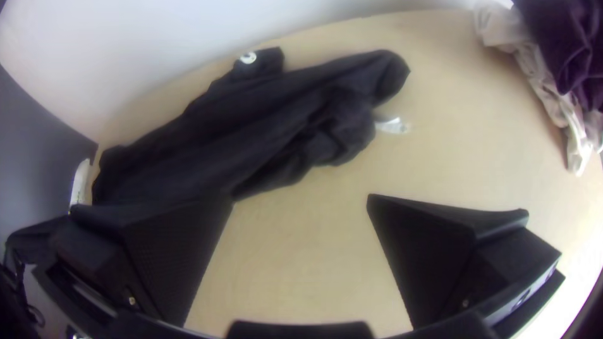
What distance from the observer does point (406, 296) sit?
0.069 meters

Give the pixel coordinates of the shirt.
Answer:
[251, 125]

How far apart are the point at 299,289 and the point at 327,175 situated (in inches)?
4.53

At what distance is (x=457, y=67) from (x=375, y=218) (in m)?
0.235

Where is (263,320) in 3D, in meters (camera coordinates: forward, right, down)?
(0.181, -0.038, 0.158)

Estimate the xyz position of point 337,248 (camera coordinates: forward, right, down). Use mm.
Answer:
(186, 32, 72)

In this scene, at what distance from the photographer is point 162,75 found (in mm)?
529

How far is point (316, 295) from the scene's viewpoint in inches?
6.95

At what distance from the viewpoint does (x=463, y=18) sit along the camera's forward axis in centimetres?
20.8

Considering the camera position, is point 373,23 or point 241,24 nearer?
point 373,23

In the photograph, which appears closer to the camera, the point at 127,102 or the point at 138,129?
the point at 138,129

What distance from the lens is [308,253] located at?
193mm

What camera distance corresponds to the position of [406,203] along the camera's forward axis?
0.075 meters

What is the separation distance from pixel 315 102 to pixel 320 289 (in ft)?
0.557

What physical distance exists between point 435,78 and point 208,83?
1.168ft

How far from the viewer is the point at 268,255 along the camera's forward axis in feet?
0.672

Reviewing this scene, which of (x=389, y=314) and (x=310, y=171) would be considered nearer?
(x=389, y=314)

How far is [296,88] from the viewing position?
7.71 inches
